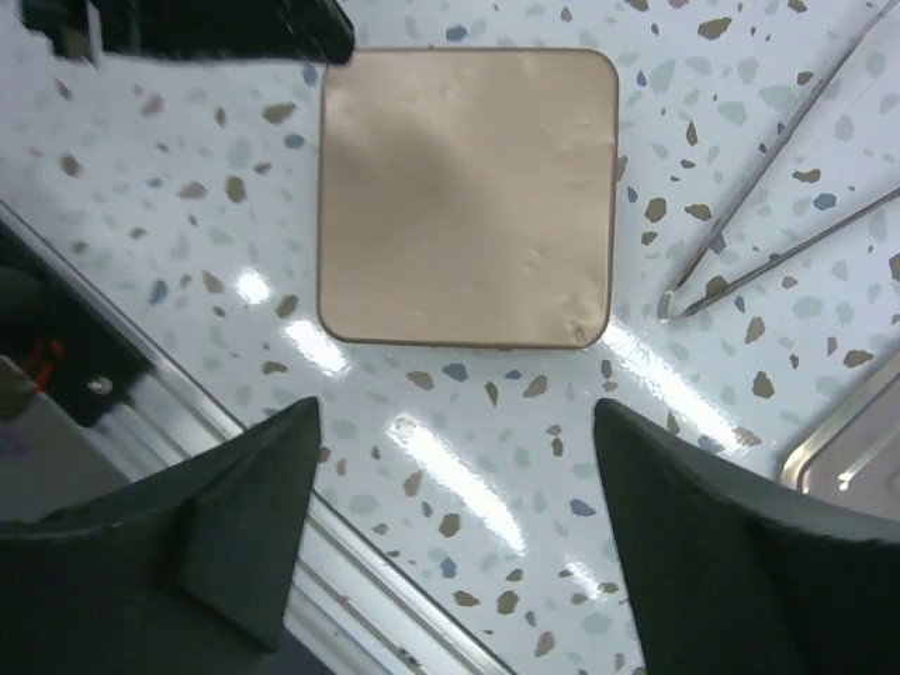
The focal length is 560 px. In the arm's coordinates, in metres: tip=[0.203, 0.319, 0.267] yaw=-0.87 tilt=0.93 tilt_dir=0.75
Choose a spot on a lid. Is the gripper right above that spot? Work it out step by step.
Lid: at (467, 176)
Spot straight below the gripper: (482, 387)
Offset right in the image ≈ -0.007 m
Offset up in the image ≈ 0.130 m
Image right, in the arm's axes = (cos(yaw), sin(yaw)) = (cos(-0.87), sin(-0.87)) = (0.645, -0.764)
Image up, in the arm's axes = (-sin(yaw), cos(yaw)) = (0.764, 0.645)
Move = offset right × image right + offset up × image up = -0.007 × (0.645, -0.764) + 0.130 × (0.764, 0.645) = (0.095, 0.089) m
Target = tip + move = (0.203, 0.319) + (0.095, 0.089) = (0.298, 0.408) m
Length of the move = √(0.095² + 0.089²) = 0.130 m
Lined up (within 0.02 m)? 0.130 ≥ 0.02, so no
